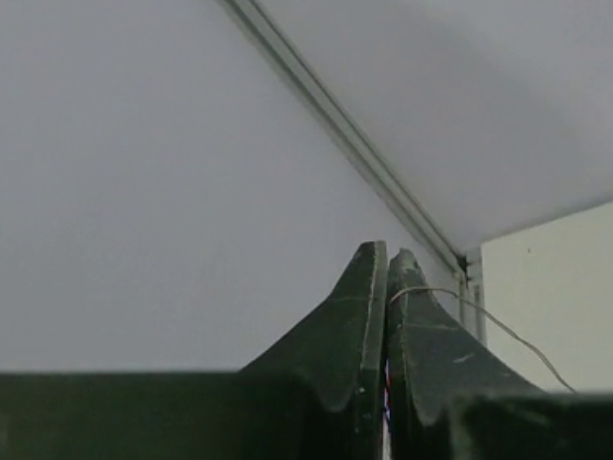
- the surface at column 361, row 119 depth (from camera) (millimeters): 862
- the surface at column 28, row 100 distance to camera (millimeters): 497
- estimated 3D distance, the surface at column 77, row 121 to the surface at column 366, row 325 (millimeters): 485
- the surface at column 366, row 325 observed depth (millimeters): 96
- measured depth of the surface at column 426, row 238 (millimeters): 1015
